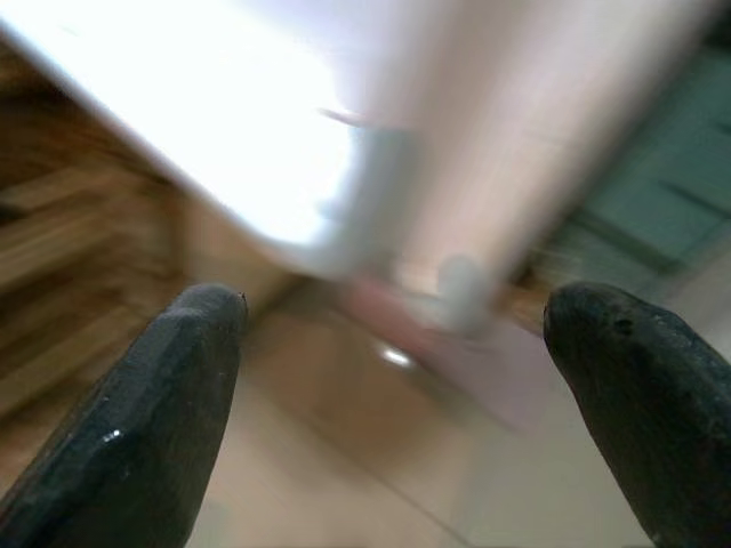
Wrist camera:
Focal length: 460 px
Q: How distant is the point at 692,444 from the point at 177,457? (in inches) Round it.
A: Roughly 3 inches in a straight line.
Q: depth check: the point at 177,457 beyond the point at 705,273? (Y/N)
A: N
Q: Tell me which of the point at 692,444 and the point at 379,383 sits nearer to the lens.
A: The point at 692,444.
